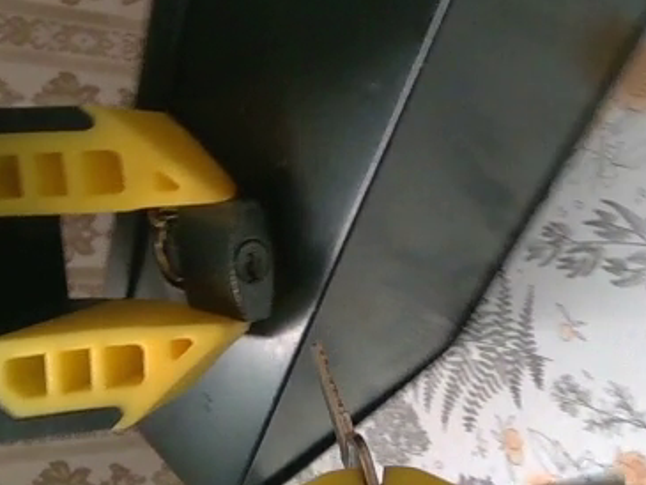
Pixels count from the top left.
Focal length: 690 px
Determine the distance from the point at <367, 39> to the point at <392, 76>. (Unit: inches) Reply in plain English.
As the crow flies, the point at <367, 39> to the point at <392, 76> is 0.4 inches.

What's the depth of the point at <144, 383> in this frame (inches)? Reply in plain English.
The point at <144, 383> has a depth from the camera of 6.9 inches.

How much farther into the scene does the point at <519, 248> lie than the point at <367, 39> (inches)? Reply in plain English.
Subtracting the depth of the point at <367, 39> from that of the point at <519, 248> gives 7.6 inches.

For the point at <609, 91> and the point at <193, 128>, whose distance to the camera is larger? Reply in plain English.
Of the point at <609, 91> and the point at <193, 128>, the more distant from the viewpoint is the point at <609, 91>.

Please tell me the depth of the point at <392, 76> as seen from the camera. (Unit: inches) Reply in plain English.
Measured from the camera, the point at <392, 76> is 5.7 inches away.

